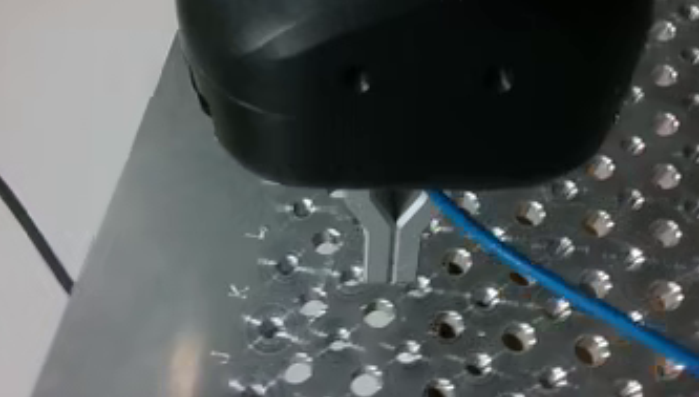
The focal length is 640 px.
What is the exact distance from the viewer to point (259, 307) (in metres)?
0.188

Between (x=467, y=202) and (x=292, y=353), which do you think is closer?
(x=292, y=353)

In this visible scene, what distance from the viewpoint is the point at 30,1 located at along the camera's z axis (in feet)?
0.859

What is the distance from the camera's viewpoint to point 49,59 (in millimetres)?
246

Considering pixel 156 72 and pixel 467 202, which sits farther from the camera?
pixel 156 72

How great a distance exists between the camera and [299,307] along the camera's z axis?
0.188 metres

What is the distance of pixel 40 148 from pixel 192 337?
0.314 feet

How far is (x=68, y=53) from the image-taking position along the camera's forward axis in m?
0.247

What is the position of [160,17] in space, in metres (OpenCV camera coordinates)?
(-0.074, -0.070, 0.253)

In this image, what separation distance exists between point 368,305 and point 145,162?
90 mm

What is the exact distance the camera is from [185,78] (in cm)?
23.0

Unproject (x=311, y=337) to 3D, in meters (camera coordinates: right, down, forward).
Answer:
(-0.011, 0.040, 0.183)

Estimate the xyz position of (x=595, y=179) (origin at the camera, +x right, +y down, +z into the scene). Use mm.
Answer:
(78, -6, 204)

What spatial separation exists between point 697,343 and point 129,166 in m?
0.182

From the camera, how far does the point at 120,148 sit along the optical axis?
22.5cm

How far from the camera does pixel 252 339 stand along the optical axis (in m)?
0.184

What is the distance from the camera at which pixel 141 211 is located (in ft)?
0.672

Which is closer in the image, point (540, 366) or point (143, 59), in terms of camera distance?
point (540, 366)

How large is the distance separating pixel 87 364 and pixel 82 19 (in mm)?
142

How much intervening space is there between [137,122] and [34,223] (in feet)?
0.161

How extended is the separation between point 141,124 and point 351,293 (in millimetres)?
95

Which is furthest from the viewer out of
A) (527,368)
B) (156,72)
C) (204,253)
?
(156,72)

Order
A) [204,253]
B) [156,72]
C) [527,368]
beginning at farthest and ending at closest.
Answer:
1. [156,72]
2. [204,253]
3. [527,368]
